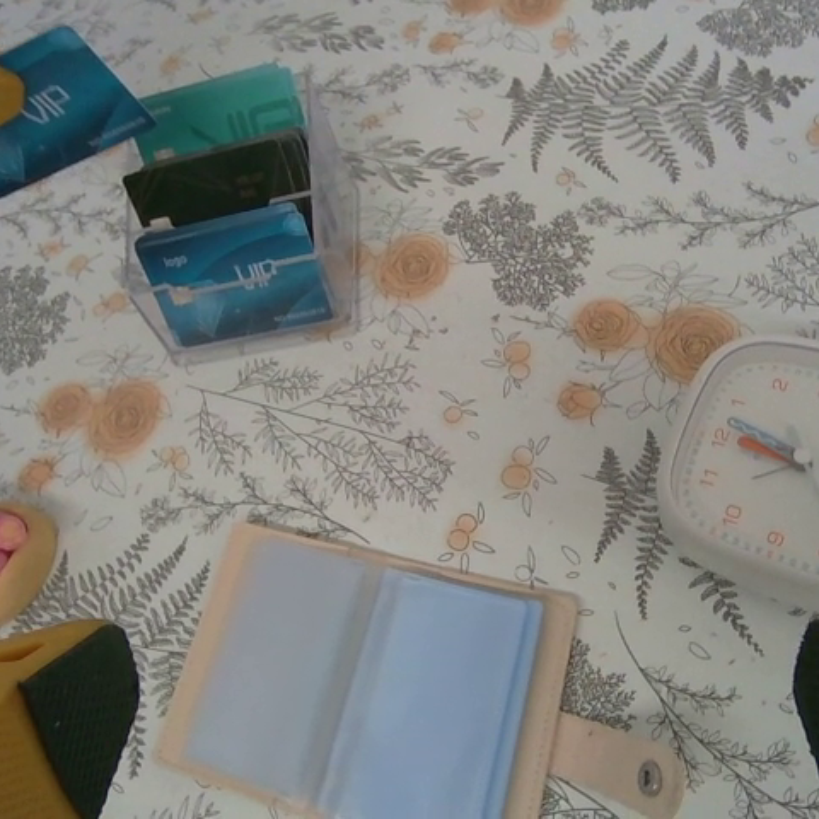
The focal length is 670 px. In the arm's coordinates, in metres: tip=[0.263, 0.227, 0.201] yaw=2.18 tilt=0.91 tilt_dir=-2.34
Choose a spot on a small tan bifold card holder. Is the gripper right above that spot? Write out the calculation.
Small tan bifold card holder: at (364, 683)
Where the gripper would land: (585, 692)
Offset right in the picture ≈ -0.087 m
Offset up in the picture ≈ 0.005 m
Picture right, in the arm's axes = (cos(yaw), sin(yaw)) = (cos(2.18), sin(2.18)) = (-0.572, 0.820)
Picture up, in the arm's axes = (-sin(yaw), cos(yaw)) = (-0.820, -0.572)
Move = offset right × picture right + offset up × picture up = -0.087 × (-0.572, 0.820) + 0.005 × (-0.820, -0.572) = (0.046, -0.074) m
Goal = tip + move = (0.263, 0.227) + (0.046, -0.074) = (0.309, 0.153) m
Distance to move = √(0.046² + (-0.074)²) = 0.087 m
Lined up (within 0.02 m)? 0.087 ≥ 0.02, so no
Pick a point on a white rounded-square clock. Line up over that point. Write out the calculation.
White rounded-square clock: at (811, 470)
Where the gripper would land: (585, 692)
Offset right in the picture ≈ 0.088 m
Offset up in the picture ≈ 0.069 m
Picture right, in the arm's axes = (cos(yaw), sin(yaw)) = (cos(2.18), sin(2.18)) = (-0.572, 0.820)
Picture up, in the arm's axes = (-sin(yaw), cos(yaw)) = (-0.820, -0.572)
Move = offset right × picture right + offset up × picture up = 0.088 × (-0.572, 0.820) + 0.069 × (-0.820, -0.572) = (-0.107, 0.033) m
Goal = tip + move = (0.263, 0.227) + (-0.107, 0.033) = (0.156, 0.260) m
Distance to move = √((-0.107)² + 0.033²) = 0.112 m
Lined up to begin with (within 0.02 m)? 0.112 ≥ 0.02, so no
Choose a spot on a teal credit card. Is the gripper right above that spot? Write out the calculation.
Teal credit card: at (239, 106)
Where the gripper would land: (585, 692)
Offset right in the picture ≈ -0.142 m
Offset up in the picture ≈ 0.271 m
Picture right, in the arm's axes = (cos(yaw), sin(yaw)) = (cos(2.18), sin(2.18)) = (-0.572, 0.820)
Picture up, in the arm's axes = (-sin(yaw), cos(yaw)) = (-0.820, -0.572)
Move = offset right × picture right + offset up × picture up = -0.142 × (-0.572, 0.820) + 0.271 × (-0.820, -0.572) = (-0.141, -0.271) m
Goal = tip + move = (0.263, 0.227) + (-0.141, -0.271) = (0.122, -0.044) m
Distance to move = √((-0.141)² + (-0.271)²) = 0.305 m
Lined up (within 0.02 m)? 0.305 ≥ 0.02, so no
